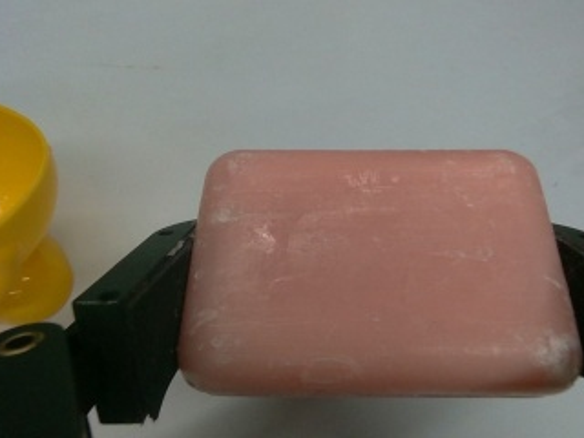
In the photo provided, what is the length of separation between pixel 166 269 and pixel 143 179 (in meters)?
0.121

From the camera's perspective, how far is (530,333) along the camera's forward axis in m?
0.059

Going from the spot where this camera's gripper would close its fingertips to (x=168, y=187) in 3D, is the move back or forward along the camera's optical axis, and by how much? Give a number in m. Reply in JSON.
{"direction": "forward", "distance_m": 0.069}

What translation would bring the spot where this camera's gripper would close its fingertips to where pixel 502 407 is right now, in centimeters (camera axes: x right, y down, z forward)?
(5.6, 6.1, 2.4)

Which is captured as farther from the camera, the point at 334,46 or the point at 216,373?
the point at 334,46

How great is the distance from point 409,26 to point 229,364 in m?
0.242

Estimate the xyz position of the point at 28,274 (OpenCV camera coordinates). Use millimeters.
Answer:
(-90, 19, 143)

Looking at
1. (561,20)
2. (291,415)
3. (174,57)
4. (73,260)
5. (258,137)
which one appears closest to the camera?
(291,415)

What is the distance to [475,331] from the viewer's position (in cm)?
6.0

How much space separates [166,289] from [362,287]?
0.113ft

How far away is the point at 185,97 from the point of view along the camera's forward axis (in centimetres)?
20.7

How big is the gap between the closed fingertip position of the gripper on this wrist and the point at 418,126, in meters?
0.114

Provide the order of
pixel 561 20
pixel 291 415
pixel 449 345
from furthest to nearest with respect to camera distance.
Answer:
pixel 561 20, pixel 291 415, pixel 449 345

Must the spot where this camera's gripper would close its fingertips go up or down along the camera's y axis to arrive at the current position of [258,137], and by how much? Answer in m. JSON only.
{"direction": "up", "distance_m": 0.047}

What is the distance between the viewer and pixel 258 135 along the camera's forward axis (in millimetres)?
196

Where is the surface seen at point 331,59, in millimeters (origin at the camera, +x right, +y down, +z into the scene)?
(23, -91, 224)

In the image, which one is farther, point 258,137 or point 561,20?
point 561,20

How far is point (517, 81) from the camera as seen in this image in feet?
0.720

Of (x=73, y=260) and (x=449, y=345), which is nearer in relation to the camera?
(x=449, y=345)

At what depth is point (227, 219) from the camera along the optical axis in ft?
0.237

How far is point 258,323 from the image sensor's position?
0.211 feet

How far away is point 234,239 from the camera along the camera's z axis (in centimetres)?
7.1

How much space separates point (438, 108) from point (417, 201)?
0.520 ft

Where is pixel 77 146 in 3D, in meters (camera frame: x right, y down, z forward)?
(-0.098, -0.033, 0.191)

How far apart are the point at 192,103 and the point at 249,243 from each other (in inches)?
6.12

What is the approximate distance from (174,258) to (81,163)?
136mm

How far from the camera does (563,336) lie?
5.9 centimetres
